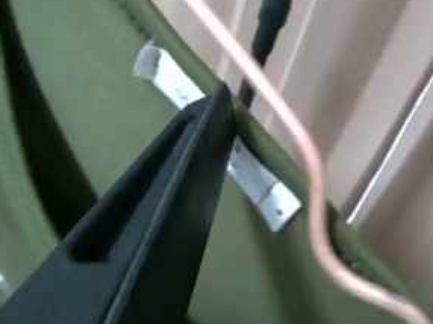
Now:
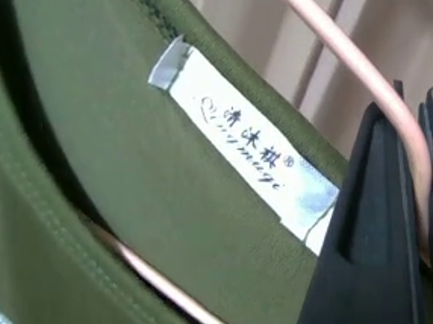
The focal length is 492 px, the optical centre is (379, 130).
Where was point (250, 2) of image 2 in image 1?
[363, 7]
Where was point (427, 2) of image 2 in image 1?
out of view
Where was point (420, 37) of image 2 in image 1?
out of view
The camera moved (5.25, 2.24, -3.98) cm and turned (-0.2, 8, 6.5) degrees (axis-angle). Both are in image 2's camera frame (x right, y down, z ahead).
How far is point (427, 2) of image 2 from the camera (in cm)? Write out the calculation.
Match in image 1: out of view, so can't triangulate
Depth by eye ≈ 58.9 cm
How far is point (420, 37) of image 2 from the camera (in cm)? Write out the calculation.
Match in image 1: out of view, so can't triangulate
Depth by eye ≈ 61.6 cm
